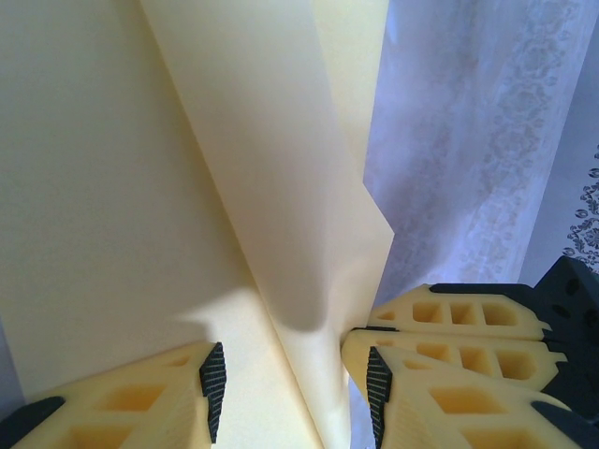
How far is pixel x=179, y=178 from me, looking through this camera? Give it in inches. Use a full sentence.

The camera is separated from pixel x=179, y=178 by 3.0 in.

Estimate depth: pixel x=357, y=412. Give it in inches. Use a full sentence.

Looking through the camera, pixel x=357, y=412 is about 7.3 in away.

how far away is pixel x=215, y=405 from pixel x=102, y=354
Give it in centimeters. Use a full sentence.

The estimated distance from pixel x=215, y=405 to pixel x=102, y=354 is 3.4 cm.

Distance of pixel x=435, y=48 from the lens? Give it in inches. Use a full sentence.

In this image, the depth of pixel x=435, y=48 is roughly 5.7 in.

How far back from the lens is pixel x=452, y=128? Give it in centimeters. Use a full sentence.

The distance from the camera to pixel x=452, y=128 is 18.0 cm.

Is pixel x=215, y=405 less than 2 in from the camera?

No

